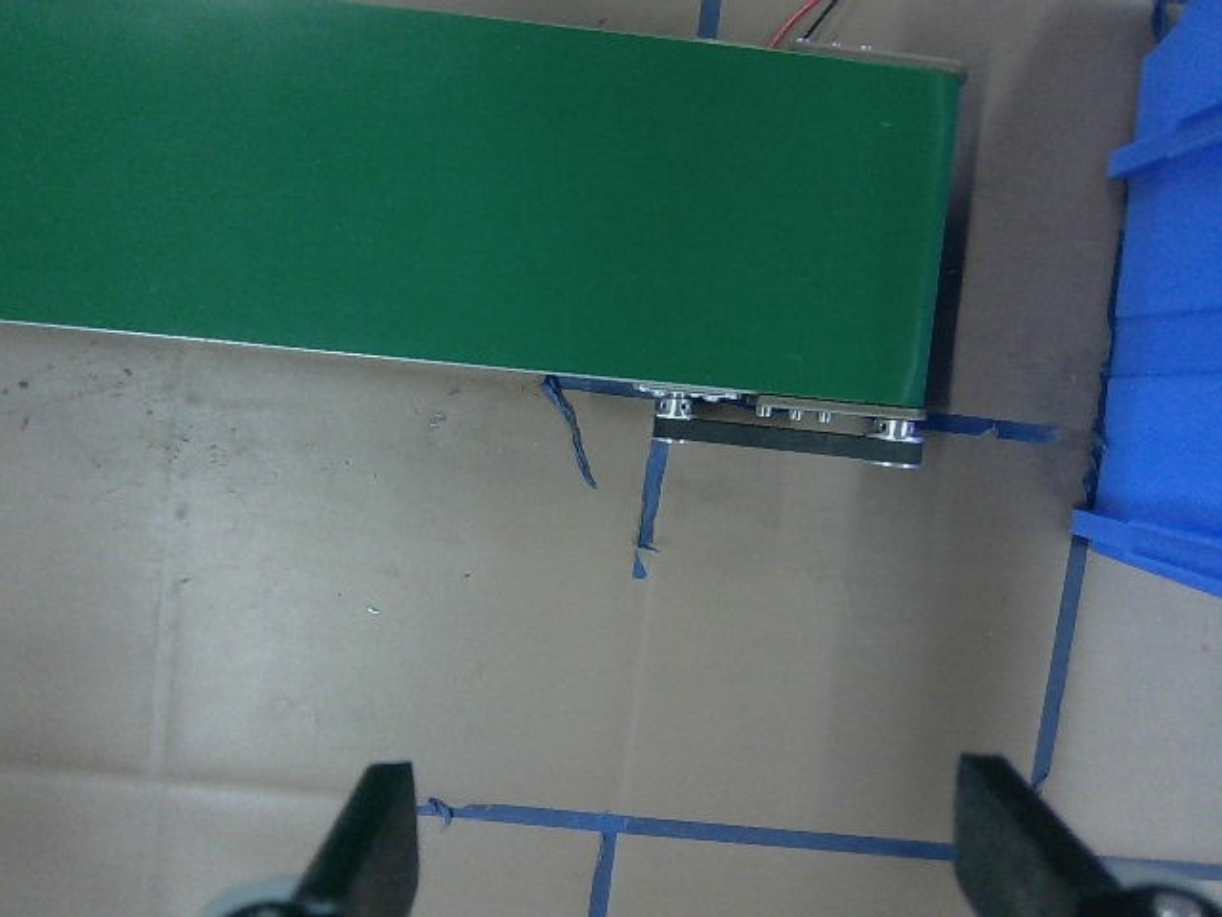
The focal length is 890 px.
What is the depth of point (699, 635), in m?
0.48
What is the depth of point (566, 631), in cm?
47.8
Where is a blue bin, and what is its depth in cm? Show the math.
Location: (1156, 516)
Edge pixels: (1147, 60), (1147, 568)
Size in the image = 568 − 60 = 508 px
True size ≈ 26.2 cm
Depth = focal length × true size / size in the image = 890 × 26.2 / 508 = 45.9 cm
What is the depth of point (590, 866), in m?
0.49
